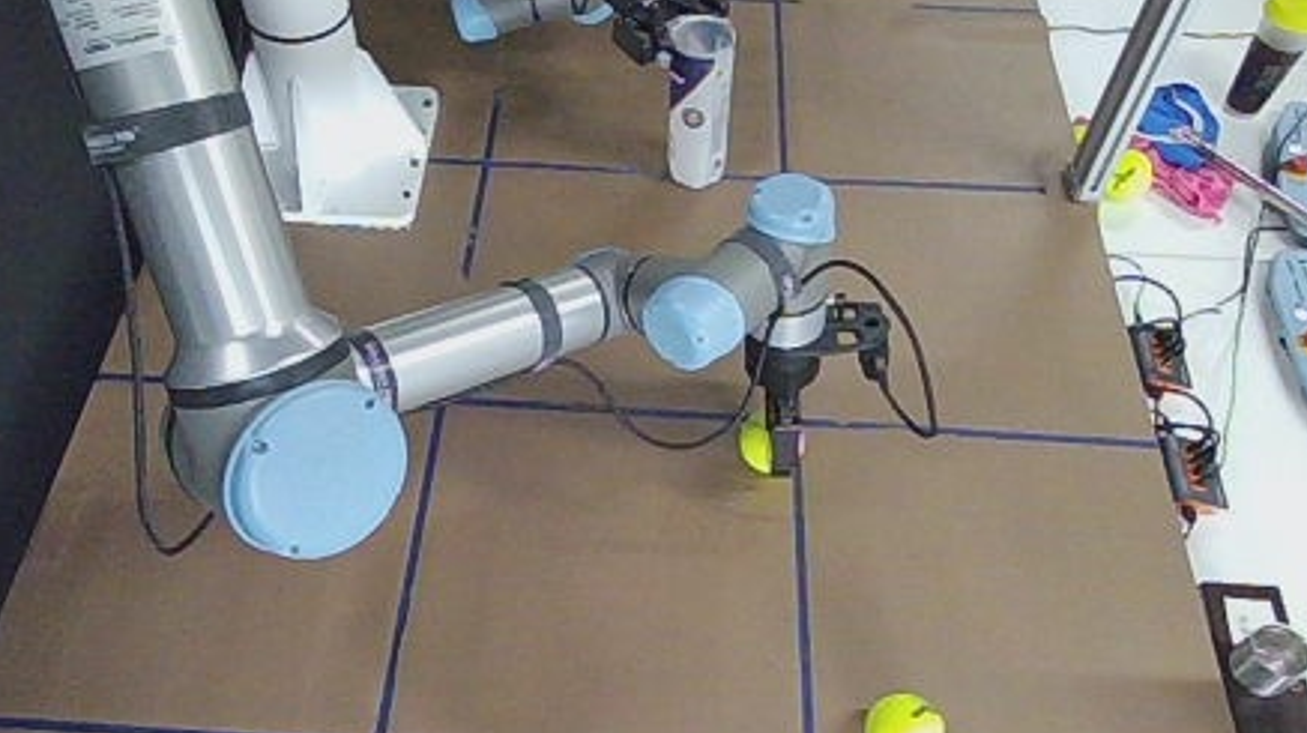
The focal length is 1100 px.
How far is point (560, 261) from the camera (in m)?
1.377
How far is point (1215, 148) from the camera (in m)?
1.627
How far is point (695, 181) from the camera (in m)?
1.439
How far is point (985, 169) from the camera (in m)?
1.489
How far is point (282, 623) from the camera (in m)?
1.096
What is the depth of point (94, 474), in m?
1.191
